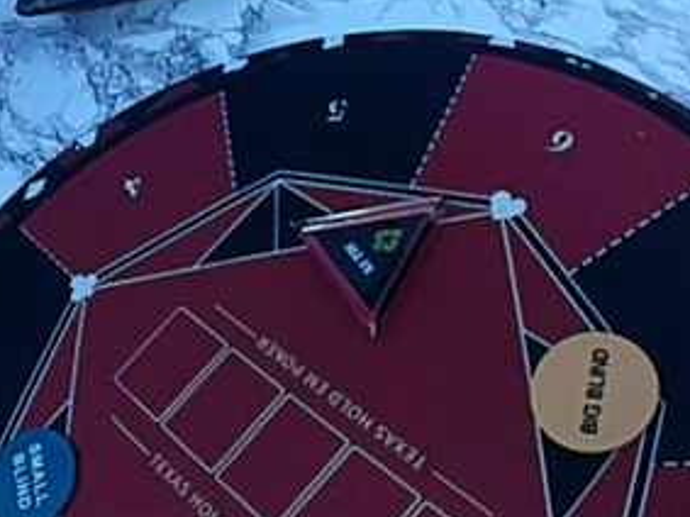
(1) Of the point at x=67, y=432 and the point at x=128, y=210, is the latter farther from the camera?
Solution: Yes.
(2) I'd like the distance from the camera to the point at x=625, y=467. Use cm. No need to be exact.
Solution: I'd estimate 29 cm.
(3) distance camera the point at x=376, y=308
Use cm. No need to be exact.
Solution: Roughly 35 cm from the viewpoint.
